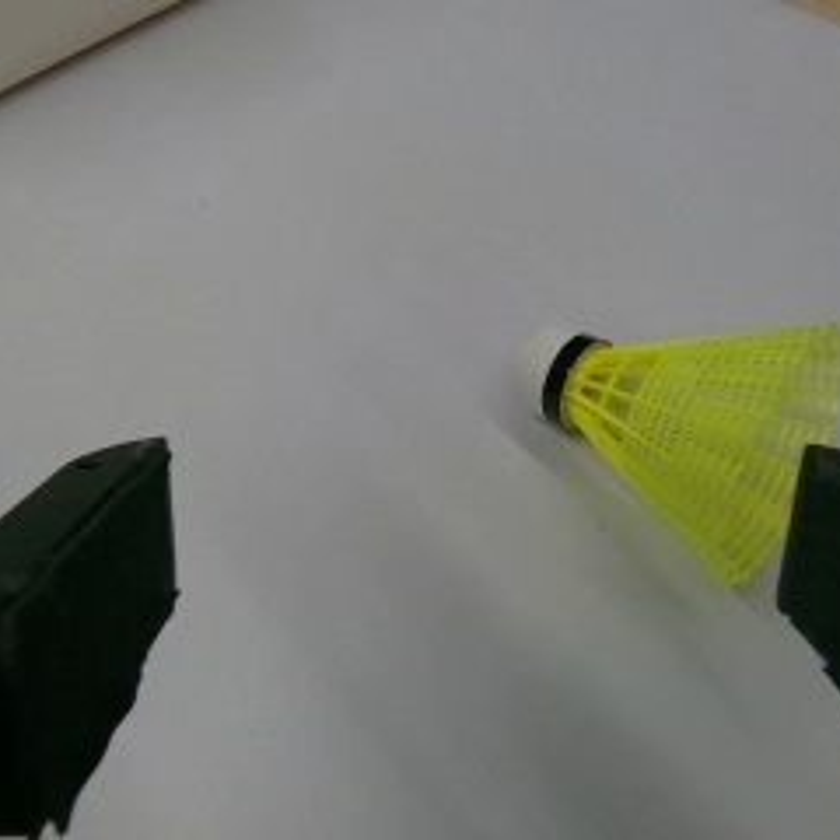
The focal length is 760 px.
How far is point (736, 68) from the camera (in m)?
0.301
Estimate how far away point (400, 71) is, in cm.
31.9
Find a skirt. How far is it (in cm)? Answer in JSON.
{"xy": [712, 428], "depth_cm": 16.0}
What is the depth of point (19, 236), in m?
0.287
